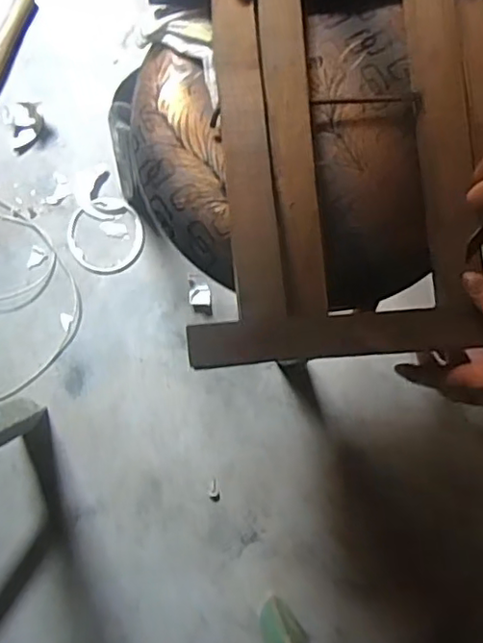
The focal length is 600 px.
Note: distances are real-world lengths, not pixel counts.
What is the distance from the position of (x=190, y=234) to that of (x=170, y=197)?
3.3 cm

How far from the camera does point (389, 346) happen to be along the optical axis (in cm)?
42.1

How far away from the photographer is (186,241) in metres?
0.48

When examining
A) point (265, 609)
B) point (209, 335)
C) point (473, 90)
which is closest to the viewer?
point (209, 335)

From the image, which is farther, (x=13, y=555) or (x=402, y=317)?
(x=13, y=555)

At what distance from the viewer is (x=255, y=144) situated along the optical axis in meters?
0.44

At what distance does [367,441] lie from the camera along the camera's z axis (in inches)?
37.38

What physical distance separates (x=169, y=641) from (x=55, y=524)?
0.801ft

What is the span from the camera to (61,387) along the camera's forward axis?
3.055 ft

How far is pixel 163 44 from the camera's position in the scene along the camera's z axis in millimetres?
475

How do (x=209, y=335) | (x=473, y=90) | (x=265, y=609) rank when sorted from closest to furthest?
(x=209, y=335), (x=473, y=90), (x=265, y=609)

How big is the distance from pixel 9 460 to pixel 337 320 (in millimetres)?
691

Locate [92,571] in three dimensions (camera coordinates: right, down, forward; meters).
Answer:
(-0.227, 0.376, 0.941)

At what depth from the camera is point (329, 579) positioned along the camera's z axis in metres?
0.97

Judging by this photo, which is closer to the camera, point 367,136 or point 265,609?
point 367,136

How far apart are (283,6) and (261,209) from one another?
0.16 m

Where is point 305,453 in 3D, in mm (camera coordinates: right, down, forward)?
(94, 195, 937)

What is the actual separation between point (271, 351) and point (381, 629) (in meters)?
0.72

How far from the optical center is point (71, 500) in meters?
0.94

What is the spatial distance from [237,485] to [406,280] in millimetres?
555

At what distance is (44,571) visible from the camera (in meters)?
0.93

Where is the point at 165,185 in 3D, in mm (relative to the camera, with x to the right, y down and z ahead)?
(-61, -109, 471)

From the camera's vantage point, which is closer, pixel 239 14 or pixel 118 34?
pixel 239 14
